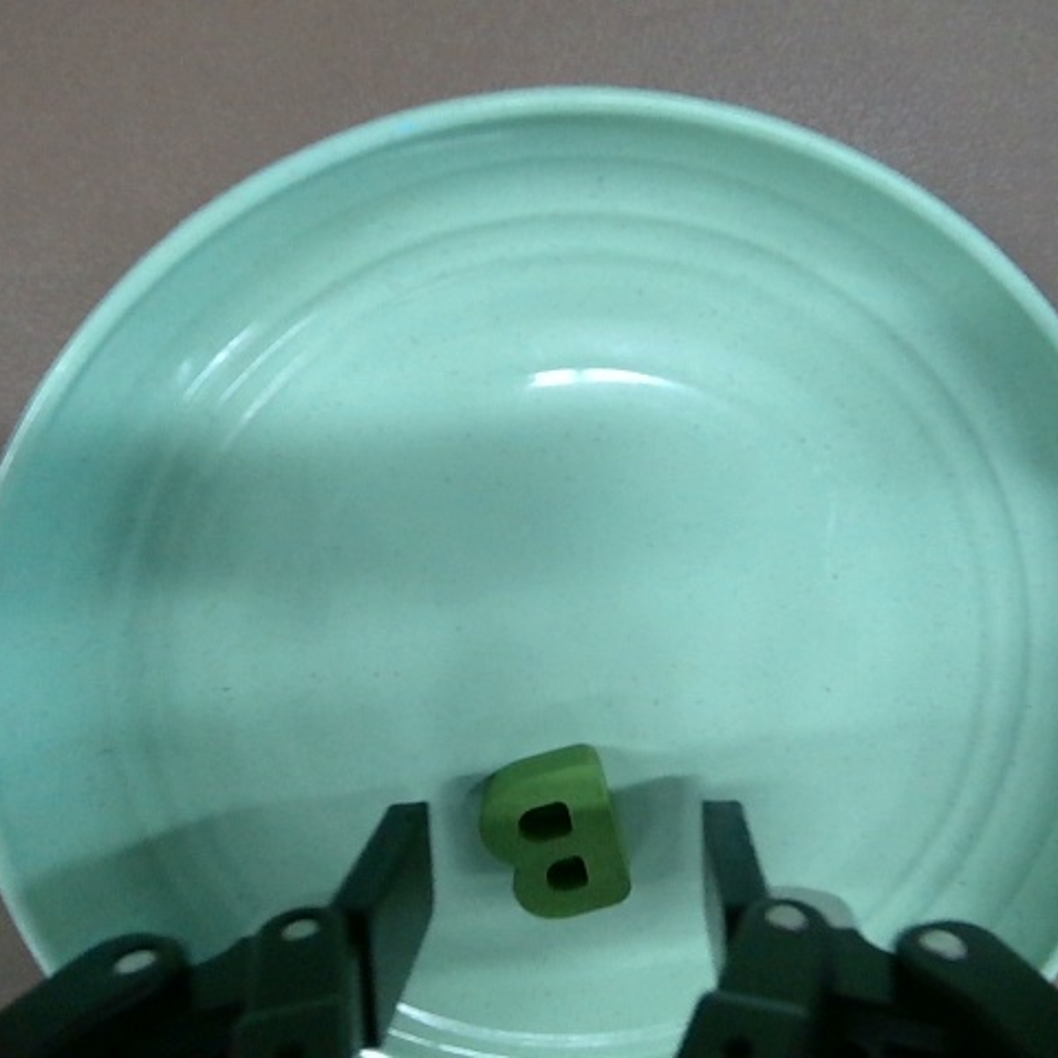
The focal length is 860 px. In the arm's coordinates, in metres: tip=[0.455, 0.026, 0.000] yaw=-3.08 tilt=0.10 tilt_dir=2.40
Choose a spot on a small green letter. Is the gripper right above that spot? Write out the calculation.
Small green letter: at (549, 821)
Spot straight below the gripper: (563, 843)
Offset right in the image ≈ -0.003 m
Offset up in the image ≈ 0.007 m
Image right, in the arm's axes = (cos(yaw), sin(yaw)) = (cos(-3.08), sin(-3.08)) = (-0.998, -0.062)
Image up, in the arm's axes = (-sin(yaw), cos(yaw)) = (0.062, -0.998)
Move = offset right × image right + offset up × image up = -0.003 × (-0.998, -0.062) + 0.007 × (0.062, -0.998) = (0.003, -0.007) m
Target = tip + move = (0.455, 0.026) + (0.003, -0.007) = (0.458, 0.019) m
Distance to move = √(0.003² + (-0.007)²) = 0.008 m
Lined up (within 0.02 m)? 0.008 < 0.02, so yes
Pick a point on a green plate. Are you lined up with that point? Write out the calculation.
Green plate: at (611, 419)
Spot straight below the gripper: (563, 843)
Offset right in the image ≈ 0.010 m
Offset up in the image ≈ 0.081 m
Image right, in the arm's axes = (cos(yaw), sin(yaw)) = (cos(-3.08), sin(-3.08)) = (-0.998, -0.062)
Image up, in the arm's axes = (-sin(yaw), cos(yaw)) = (0.062, -0.998)
Move = offset right × image right + offset up × image up = 0.010 × (-0.998, -0.062) + 0.081 × (0.062, -0.998) = (-0.005, -0.081) m
Target = tip + move = (0.455, 0.026) + (-0.005, -0.081) = (0.450, -0.055) m
Distance to move = √((-0.005)² + (-0.081)²) = 0.081 m
Lined up (within 0.02 m)? 0.081 ≥ 0.02, so no
